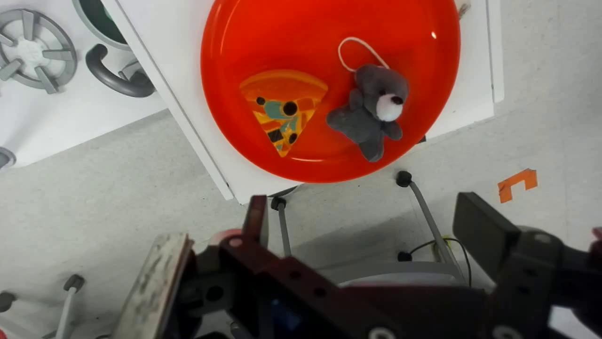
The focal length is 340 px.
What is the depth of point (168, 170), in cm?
128.5
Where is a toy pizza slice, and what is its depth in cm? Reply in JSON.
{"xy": [282, 110], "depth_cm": 25.8}
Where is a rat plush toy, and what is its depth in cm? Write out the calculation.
Position in the image: (361, 125)
Endpoints: (348, 138), (402, 76)
Apparent size = sqrt((402 - 348)^2 + (138 - 76)^2) = 82 px
True size: about 5.8 cm
Distance = focal length * true size / apparent size = 340 * 5.8 / 82 = 24.0 cm
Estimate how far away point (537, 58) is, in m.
1.074
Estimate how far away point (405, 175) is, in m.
1.256
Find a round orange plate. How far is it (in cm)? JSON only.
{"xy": [291, 37], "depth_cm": 24.9}
